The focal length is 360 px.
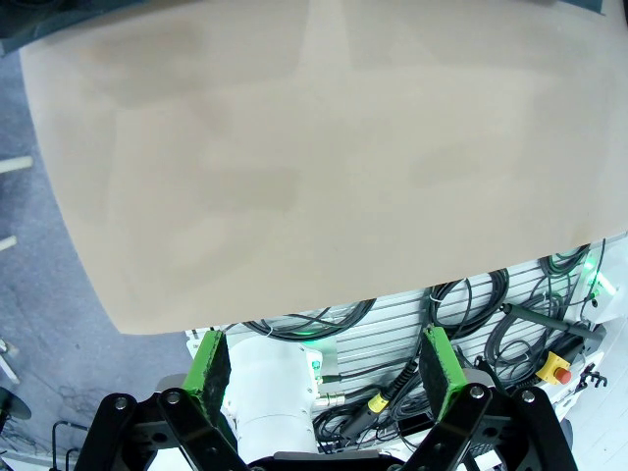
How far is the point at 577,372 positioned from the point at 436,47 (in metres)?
1.01

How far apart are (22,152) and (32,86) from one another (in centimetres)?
115.5

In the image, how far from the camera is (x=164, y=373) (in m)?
1.64

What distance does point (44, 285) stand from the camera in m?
1.24

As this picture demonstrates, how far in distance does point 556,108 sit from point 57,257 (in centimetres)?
161.1

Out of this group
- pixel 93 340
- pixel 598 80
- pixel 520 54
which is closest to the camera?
pixel 520 54

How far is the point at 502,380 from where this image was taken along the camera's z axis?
788mm

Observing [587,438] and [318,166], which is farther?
[587,438]

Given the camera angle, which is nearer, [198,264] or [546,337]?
[198,264]

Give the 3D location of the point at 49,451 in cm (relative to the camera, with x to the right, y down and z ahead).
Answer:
(-210.4, 171.2, 185.4)

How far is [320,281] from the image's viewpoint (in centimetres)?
34.5

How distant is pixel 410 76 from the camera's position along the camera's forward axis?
26.0 centimetres

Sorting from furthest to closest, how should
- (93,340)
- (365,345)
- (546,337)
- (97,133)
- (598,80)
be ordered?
(93,340)
(546,337)
(365,345)
(598,80)
(97,133)

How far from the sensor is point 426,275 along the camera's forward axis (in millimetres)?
367

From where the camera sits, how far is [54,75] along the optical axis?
0.20 metres

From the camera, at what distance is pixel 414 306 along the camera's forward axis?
58.5cm

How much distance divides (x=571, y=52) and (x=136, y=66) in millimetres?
409

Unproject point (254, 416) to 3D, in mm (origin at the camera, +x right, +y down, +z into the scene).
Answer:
(-80, 245, 438)

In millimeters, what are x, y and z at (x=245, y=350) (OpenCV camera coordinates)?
(-105, 176, 524)

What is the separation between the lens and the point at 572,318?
0.72 m

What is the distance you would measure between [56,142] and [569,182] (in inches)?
20.87

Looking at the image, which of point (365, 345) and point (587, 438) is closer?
point (365, 345)

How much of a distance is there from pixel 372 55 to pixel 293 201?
0.14 metres
